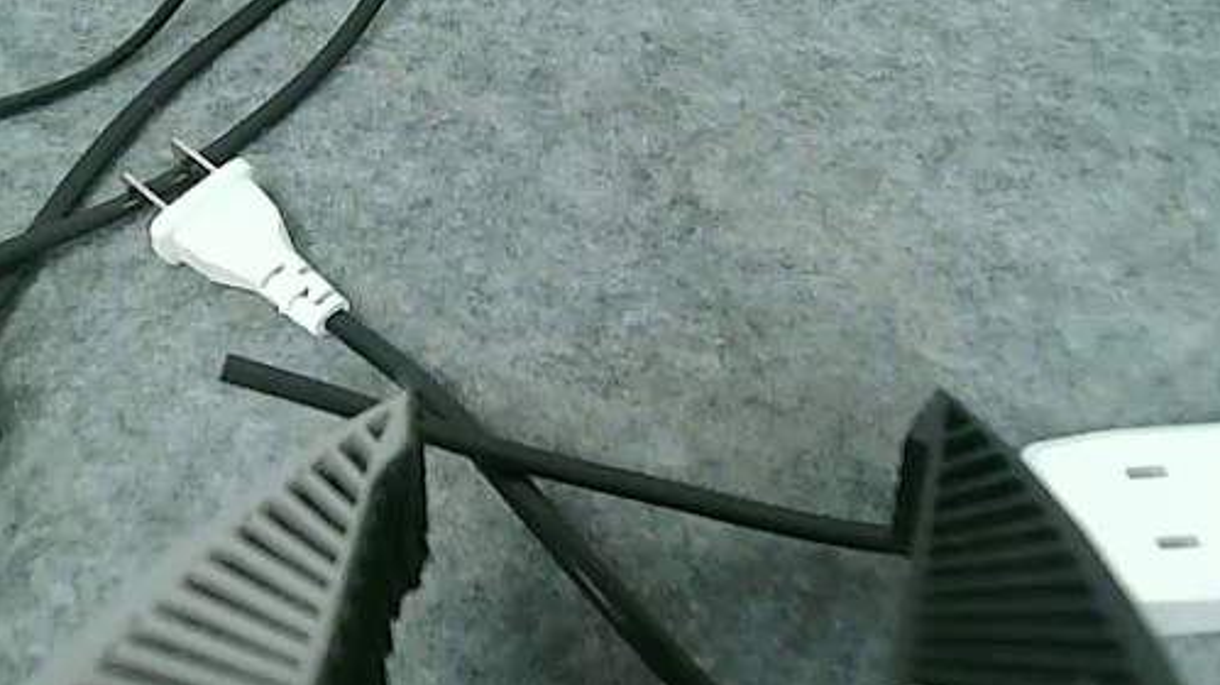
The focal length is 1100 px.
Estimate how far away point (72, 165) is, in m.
0.233
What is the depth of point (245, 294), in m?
0.215
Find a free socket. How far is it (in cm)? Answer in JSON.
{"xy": [1184, 522], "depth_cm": 17.4}
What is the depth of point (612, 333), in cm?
21.3
